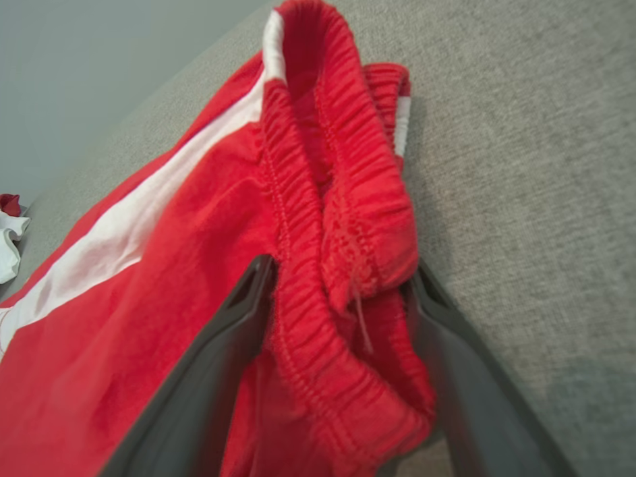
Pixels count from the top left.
Does point (528,204) or point (73,109) sit farther from the camera? Reply in plain English. I'd go with point (73,109).
Can you tell how far point (398,332) is from the camera? No need to be exact. Reply in plain English. 9 cm from the camera.
From where this photo was taken, how far away is point (377,270)? No need to be exact. Reply in plain English. Its depth is about 8 cm.
